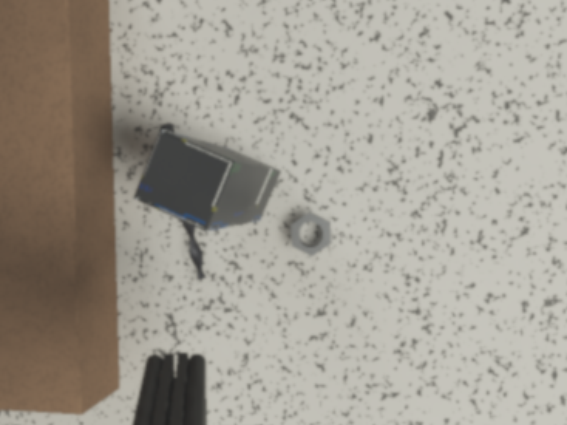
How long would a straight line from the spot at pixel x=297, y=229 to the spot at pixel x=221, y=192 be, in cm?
7.0
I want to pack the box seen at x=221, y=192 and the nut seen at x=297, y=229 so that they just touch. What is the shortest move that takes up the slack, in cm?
1.1
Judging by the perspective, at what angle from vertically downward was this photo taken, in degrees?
9
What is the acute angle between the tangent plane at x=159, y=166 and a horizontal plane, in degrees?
0
